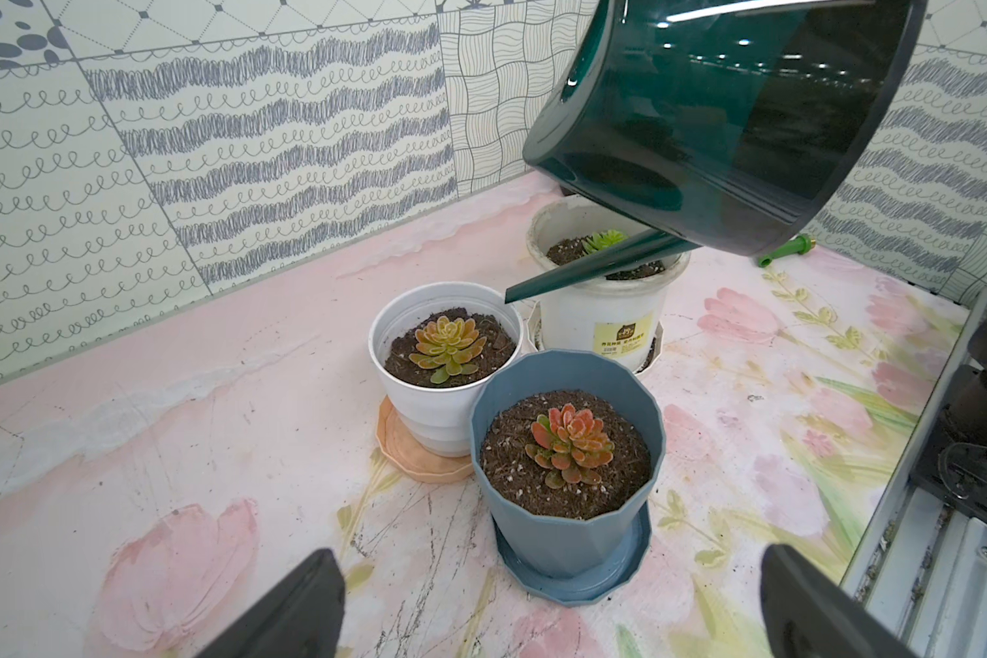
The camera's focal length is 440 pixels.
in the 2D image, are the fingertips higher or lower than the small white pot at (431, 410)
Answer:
In the 2D image, the fingertips appear lower than the small white pot at (431, 410).
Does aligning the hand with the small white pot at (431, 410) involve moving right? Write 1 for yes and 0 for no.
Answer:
0
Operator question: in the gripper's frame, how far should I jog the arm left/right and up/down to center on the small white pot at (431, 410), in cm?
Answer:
To center the small white pot at (431, 410) on the tool axis, the gripper moves 9.5 cm to the left and 12.6 cm down.
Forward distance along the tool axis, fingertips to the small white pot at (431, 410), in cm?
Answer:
In the gripper's forward direction, the gap from the tips to the small white pot at (431, 410) measures 21.8 cm.
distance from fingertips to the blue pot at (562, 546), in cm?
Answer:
Distance from the fingertips to the blue pot at (562, 546): 20.7 cm.
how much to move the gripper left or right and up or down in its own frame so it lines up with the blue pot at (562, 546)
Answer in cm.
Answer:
The in-plane displacement from the gripper axis to the blue pot at (562, 546) amounts to 0.7 cm to the right and 16.1 cm down.
